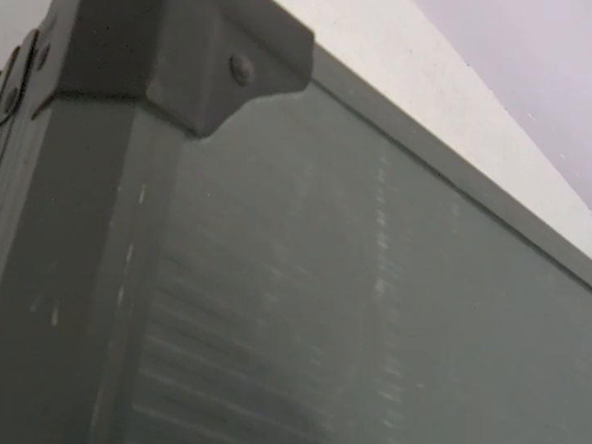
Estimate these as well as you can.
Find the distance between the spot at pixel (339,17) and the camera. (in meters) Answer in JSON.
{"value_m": 0.324}
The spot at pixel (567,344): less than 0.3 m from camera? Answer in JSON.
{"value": true}
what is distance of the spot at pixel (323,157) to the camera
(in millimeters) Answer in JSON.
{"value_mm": 122}
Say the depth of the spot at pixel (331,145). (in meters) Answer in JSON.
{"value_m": 0.126}
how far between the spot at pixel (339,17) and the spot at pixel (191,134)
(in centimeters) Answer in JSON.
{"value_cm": 24.9}
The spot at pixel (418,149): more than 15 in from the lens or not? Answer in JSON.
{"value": false}
